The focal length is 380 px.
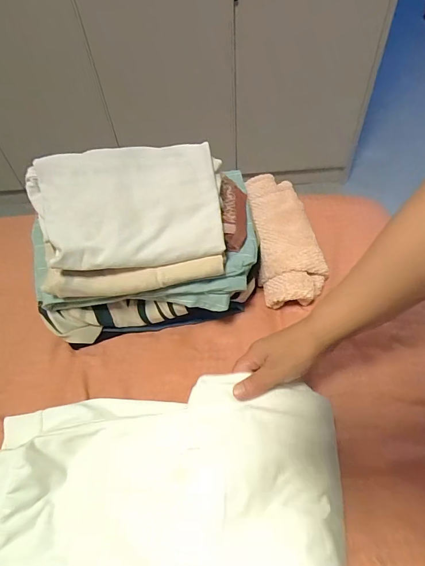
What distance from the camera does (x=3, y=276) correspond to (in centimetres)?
69.9

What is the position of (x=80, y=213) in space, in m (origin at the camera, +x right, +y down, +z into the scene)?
(-0.165, -0.087, 0.474)

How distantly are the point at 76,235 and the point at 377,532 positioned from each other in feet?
1.596

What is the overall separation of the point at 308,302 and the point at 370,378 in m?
0.139

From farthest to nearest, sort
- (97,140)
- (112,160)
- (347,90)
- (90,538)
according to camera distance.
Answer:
1. (97,140)
2. (347,90)
3. (112,160)
4. (90,538)

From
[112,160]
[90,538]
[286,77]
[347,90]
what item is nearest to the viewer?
[90,538]

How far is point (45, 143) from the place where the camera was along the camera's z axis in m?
1.394

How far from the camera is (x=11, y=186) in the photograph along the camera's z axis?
1.582 m

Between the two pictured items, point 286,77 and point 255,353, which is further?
point 286,77

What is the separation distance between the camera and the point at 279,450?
0.388m

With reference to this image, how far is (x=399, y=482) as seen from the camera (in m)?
0.449

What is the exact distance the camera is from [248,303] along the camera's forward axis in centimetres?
59.9

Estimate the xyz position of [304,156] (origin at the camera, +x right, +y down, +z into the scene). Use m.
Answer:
(0.360, -0.493, 1.481)

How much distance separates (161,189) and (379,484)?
45.1cm

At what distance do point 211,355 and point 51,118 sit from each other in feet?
3.551

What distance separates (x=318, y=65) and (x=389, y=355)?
2.884 ft

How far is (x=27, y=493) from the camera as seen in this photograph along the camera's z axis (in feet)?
1.390

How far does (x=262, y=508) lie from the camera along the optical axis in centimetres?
36.8

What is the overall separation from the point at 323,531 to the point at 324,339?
0.593ft

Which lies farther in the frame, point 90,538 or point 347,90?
point 347,90

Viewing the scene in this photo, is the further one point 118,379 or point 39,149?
point 39,149

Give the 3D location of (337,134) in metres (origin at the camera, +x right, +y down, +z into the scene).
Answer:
(0.478, -0.570, 1.448)

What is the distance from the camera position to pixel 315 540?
1.166 ft
